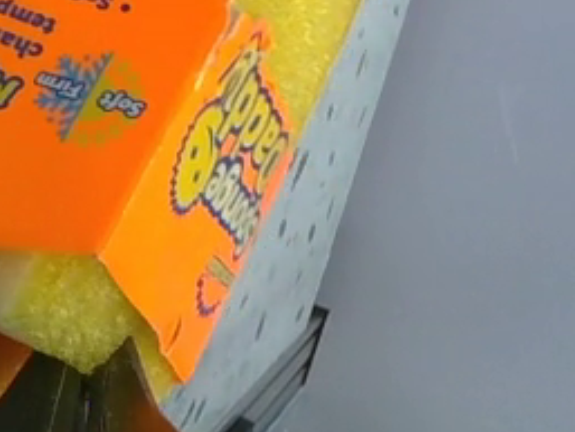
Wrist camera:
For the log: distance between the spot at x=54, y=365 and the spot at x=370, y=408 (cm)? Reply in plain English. The spot at x=370, y=408 lies at a distance from the spot at x=54, y=365 of about 66.3 cm.
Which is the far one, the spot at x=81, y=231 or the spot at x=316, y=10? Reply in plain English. Of the spot at x=81, y=231 and the spot at x=316, y=10, the one farther from the camera is the spot at x=316, y=10.
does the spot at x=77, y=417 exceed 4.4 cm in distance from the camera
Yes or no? yes
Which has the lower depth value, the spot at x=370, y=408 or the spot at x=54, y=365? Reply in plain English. Of the spot at x=370, y=408 and the spot at x=54, y=365, the shallower in depth is the spot at x=54, y=365.
